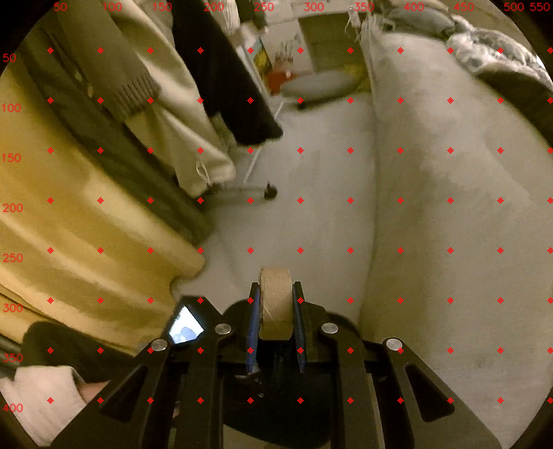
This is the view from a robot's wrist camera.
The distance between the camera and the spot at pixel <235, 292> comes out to 64.5 centimeters.
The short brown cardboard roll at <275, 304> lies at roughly 10.5 centimeters from the camera.
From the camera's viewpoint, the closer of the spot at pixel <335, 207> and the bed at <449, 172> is the bed at <449, 172>.
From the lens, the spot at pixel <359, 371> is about 5.2 centimeters away.
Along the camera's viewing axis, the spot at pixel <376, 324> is 23.5 centimeters out.
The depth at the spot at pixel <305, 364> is 6.4 centimeters.
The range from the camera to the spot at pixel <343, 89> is 97.6 centimeters.
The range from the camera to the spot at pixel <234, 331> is 7.8 centimeters.
